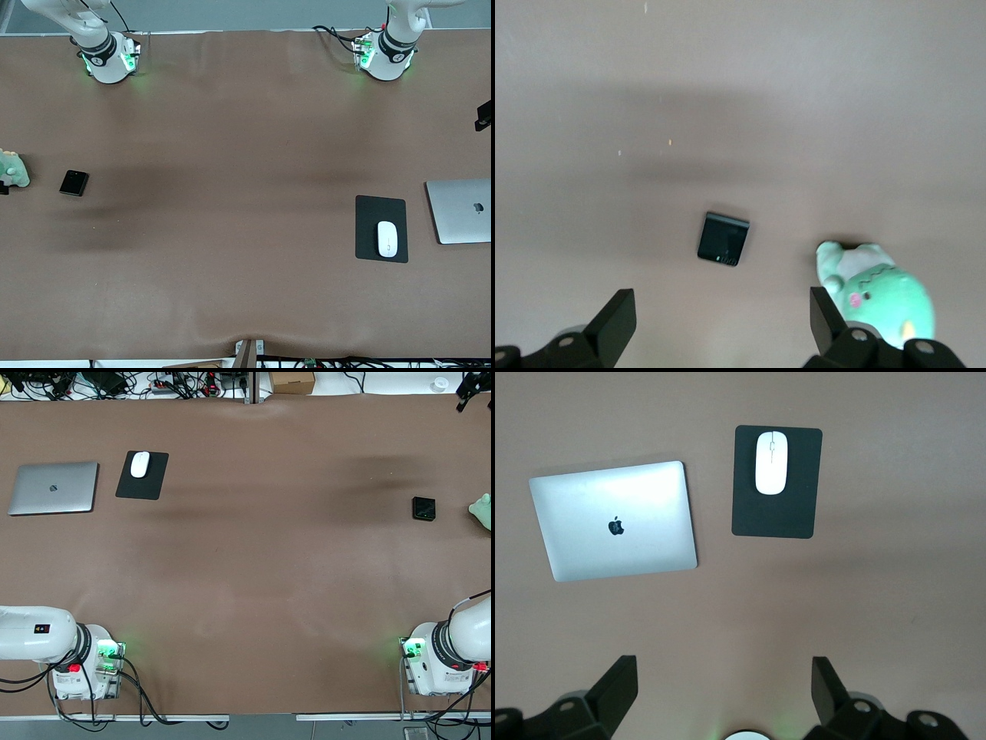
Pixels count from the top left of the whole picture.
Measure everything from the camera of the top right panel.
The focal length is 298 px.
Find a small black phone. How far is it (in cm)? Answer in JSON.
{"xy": [723, 238], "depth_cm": 48.4}
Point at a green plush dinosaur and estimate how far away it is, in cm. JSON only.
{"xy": [878, 296], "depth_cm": 33.9}
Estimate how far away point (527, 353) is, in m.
0.60
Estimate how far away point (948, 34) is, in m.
0.39
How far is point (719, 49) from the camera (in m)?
0.40
